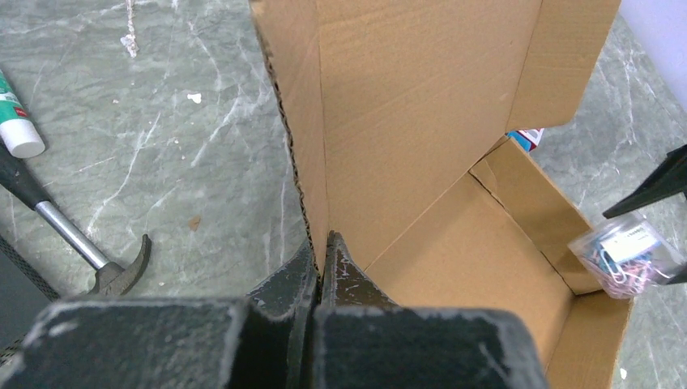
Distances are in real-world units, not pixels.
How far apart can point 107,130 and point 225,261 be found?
14.5cm

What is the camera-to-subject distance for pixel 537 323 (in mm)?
328

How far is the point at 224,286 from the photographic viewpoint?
0.268 meters

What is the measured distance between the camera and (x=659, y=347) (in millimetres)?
382

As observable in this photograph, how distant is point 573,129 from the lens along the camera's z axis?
48.1 cm

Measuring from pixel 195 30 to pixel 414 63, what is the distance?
27.5 centimetres

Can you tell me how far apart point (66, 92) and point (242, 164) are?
0.151 meters

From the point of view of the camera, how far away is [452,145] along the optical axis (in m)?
0.241

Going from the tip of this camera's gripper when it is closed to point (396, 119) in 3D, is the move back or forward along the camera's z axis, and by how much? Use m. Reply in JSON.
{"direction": "forward", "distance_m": 0.023}

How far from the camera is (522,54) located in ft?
0.869

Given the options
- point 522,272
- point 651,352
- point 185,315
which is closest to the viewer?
point 185,315

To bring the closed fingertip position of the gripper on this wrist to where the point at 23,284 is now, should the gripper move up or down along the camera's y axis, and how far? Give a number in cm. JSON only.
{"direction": "down", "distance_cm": 3.5}

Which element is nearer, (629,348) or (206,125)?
(206,125)

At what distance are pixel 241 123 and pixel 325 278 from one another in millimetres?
262

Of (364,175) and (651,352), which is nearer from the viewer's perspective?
(364,175)

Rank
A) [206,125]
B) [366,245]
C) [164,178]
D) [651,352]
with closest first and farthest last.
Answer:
[366,245] → [164,178] → [206,125] → [651,352]

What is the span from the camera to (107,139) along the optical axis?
28.0cm

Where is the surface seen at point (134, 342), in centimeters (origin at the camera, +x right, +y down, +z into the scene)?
(-1.9, 1.3, 3.2)

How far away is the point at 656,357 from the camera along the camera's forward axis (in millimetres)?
376

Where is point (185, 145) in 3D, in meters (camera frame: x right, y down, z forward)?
(-0.135, -0.044, 0.299)

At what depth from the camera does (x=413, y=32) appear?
15.4 centimetres

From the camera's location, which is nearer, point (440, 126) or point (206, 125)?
point (440, 126)

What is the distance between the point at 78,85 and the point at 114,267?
0.536ft

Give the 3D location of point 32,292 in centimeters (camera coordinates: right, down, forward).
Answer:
(-18.7, 5.8, 20.9)

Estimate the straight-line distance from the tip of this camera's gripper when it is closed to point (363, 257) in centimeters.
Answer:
6.8

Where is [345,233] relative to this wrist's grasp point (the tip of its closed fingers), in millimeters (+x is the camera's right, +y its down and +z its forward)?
(8, 2, 35)

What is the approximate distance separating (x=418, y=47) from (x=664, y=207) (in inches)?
20.78
